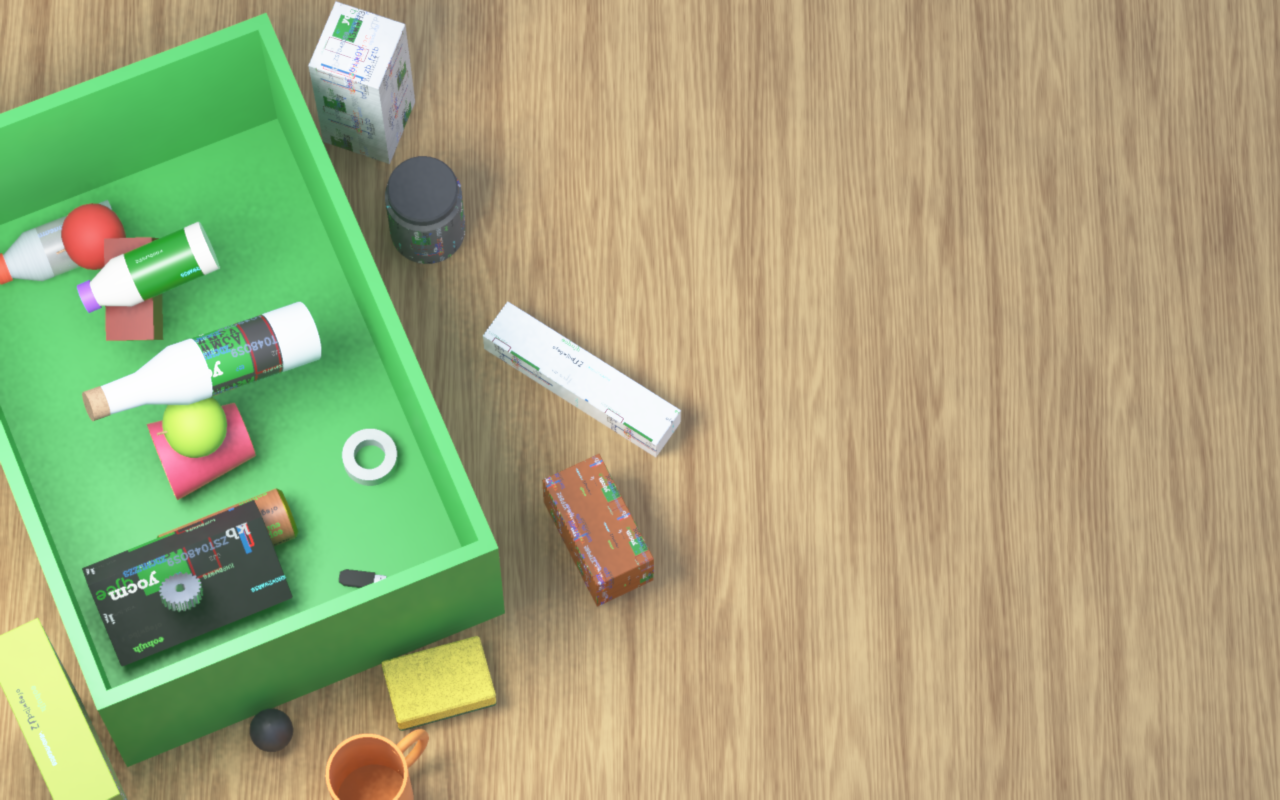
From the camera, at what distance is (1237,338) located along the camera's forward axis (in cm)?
381.1

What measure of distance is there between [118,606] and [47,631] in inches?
4.49

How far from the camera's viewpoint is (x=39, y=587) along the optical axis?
3717 millimetres

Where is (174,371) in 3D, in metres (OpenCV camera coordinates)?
(-0.447, -0.027, 3.589)

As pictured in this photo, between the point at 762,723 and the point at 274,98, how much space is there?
2.658ft

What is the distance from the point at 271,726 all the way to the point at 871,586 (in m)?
0.61

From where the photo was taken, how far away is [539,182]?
386.5 centimetres

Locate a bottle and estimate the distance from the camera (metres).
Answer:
[151, 269], 3.642 metres

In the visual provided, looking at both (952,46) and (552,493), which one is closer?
(552,493)

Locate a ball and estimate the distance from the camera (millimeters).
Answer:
(271, 730), 3626 millimeters

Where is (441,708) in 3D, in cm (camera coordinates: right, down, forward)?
(-19.3, 30.1, 364.2)

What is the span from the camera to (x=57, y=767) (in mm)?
3365

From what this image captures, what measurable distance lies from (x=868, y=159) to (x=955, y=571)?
45.2cm

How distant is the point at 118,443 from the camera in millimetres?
3765

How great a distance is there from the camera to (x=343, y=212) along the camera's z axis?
361.5 centimetres

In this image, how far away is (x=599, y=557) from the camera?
3.65m

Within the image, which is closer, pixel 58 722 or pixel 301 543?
pixel 58 722

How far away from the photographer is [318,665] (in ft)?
11.84

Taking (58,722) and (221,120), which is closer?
(58,722)
